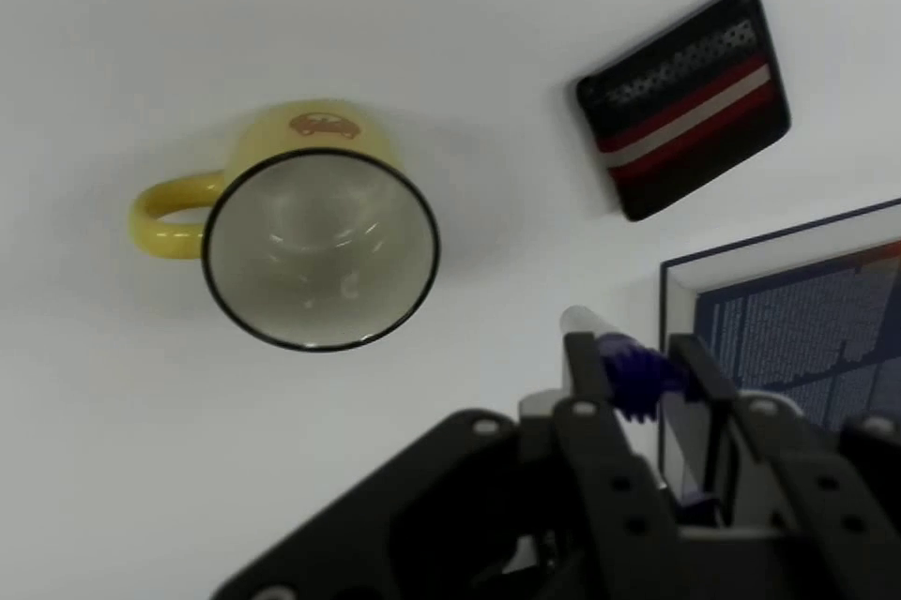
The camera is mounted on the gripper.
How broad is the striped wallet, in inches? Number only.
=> 4.2
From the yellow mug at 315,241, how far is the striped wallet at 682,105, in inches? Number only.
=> 7.9
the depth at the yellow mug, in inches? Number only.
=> 13.3
